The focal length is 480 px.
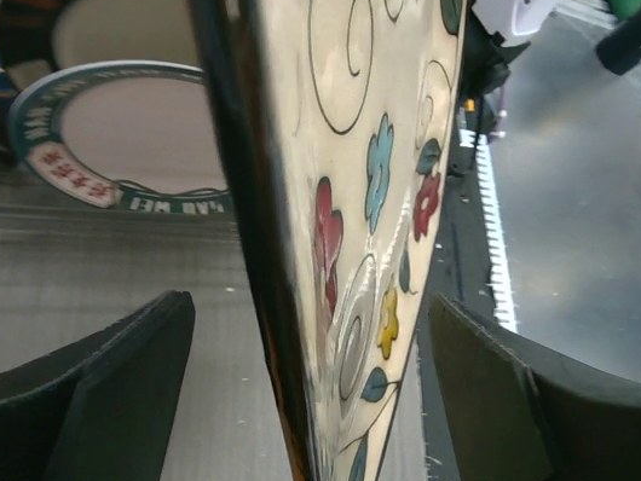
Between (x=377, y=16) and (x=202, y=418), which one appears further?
(x=202, y=418)

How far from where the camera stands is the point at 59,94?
0.902 feet

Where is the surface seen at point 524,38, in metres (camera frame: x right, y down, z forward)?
(0.192, -0.191, 0.446)

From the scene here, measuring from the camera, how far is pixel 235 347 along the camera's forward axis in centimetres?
41.3

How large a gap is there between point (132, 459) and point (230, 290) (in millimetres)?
333

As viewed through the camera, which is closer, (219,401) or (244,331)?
(219,401)

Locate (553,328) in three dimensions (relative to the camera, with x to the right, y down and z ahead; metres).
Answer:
(0.269, 0.102, 0.545)

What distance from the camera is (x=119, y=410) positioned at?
0.303 ft

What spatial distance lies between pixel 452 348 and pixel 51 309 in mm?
353

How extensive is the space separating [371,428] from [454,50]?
16.4cm

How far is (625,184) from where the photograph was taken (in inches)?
26.99

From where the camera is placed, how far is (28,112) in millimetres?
281

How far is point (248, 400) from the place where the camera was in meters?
0.401

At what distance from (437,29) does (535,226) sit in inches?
18.35

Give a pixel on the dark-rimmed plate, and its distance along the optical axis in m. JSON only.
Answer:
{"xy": [103, 19], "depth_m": 0.296}

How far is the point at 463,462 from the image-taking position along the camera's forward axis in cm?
11.4

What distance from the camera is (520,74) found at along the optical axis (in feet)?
2.255

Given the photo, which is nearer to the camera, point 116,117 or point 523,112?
point 116,117
